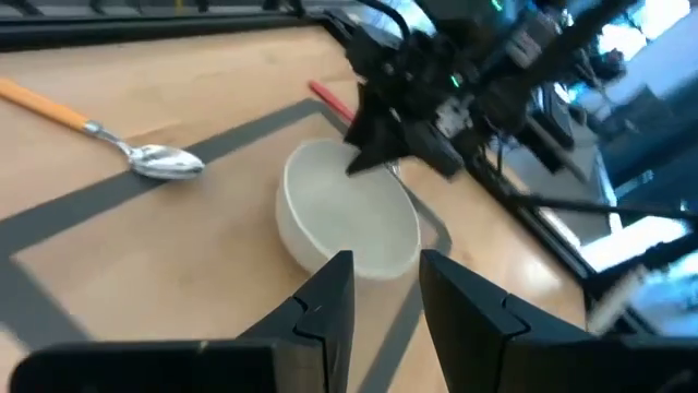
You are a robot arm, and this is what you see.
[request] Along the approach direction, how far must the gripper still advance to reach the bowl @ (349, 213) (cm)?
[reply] The bowl @ (349, 213) lies ahead of the gripper tips, along the gripper axis, by 25.0 centimetres.
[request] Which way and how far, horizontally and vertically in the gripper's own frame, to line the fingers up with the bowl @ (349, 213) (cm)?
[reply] To center the bowl @ (349, 213) on the tool axis, the gripper moves 1.4 centimetres to the left and 8.5 centimetres down.
